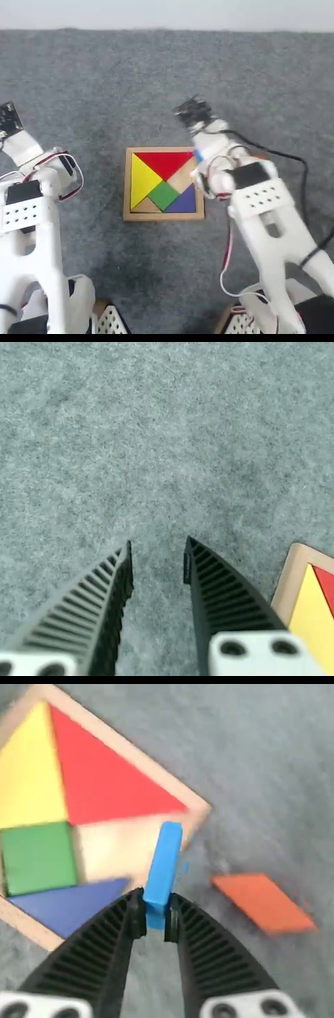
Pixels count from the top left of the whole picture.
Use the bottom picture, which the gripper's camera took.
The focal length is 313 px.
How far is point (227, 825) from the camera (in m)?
0.20
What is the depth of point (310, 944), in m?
0.20
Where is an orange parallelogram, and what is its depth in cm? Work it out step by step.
Location: (262, 902)
Edge pixels: (249, 918), (278, 887)
Size in the image = √((278 - 249)² + (918 - 887)²) = 42 px
Real size ≈ 2.7 cm
Distance from the camera = focal length × real size / size in the image = 313 × 2.7 / 42 = 20.1 cm
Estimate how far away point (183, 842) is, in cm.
18.8
